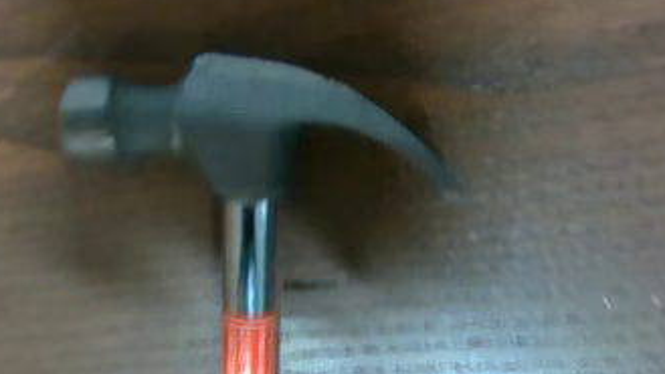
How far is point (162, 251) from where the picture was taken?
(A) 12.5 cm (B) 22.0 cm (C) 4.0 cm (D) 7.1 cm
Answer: (A)
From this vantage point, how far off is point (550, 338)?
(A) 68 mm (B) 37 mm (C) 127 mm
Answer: (C)
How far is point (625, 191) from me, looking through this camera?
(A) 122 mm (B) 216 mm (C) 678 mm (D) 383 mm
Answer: (A)
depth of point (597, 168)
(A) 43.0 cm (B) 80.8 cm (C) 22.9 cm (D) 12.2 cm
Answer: (D)
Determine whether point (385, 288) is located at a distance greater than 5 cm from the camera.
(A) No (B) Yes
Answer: (B)
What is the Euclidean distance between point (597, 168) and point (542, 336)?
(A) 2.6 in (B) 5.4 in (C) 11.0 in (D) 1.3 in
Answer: (D)
